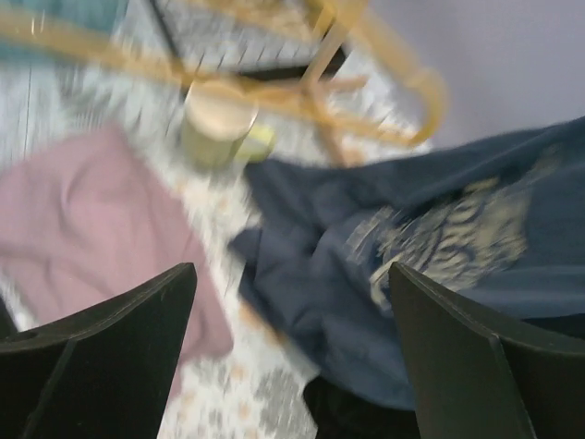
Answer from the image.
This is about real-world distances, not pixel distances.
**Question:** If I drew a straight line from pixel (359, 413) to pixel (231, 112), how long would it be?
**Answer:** about 40.1 centimeters

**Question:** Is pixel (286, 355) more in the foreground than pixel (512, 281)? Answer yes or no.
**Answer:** no

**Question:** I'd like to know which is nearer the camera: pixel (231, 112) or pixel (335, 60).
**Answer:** pixel (231, 112)

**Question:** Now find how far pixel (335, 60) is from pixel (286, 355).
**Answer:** about 46.7 centimeters

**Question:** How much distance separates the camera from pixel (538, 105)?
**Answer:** about 56.3 centimeters

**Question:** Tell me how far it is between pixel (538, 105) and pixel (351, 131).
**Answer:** about 29.3 centimeters

